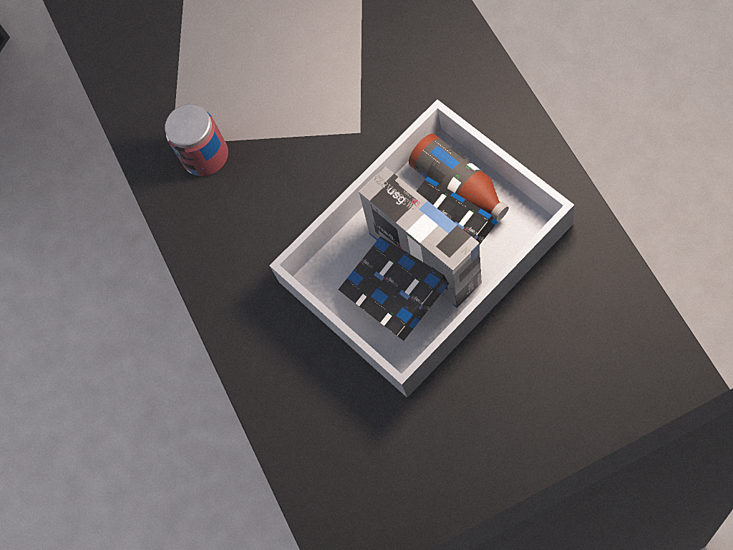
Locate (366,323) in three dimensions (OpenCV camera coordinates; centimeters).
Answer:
(0.1, 7.9, 196.8)

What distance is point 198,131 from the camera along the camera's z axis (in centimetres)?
201.5

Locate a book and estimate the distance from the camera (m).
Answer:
[405,276], 1.908 m

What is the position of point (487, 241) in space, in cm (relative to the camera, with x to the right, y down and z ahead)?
(20.0, -5.5, 199.1)

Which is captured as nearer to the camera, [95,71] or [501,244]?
[501,244]

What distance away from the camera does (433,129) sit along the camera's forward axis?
205.8 cm

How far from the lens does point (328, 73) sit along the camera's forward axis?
215.8 cm

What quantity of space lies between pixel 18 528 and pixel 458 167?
5.140 ft

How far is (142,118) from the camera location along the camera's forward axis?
218.0 cm

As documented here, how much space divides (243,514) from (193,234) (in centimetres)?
98.4

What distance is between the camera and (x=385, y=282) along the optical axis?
75.80 inches

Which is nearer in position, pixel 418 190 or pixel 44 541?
pixel 418 190

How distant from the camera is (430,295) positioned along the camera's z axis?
73.53 inches

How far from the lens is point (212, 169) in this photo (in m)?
2.097

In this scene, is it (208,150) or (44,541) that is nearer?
(208,150)

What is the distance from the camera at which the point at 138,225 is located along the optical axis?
10.351ft

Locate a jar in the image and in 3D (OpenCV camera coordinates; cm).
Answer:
[196, 140], at (-28.5, -22.6, 200.9)

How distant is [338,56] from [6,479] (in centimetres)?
145.1

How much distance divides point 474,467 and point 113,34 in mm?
1065
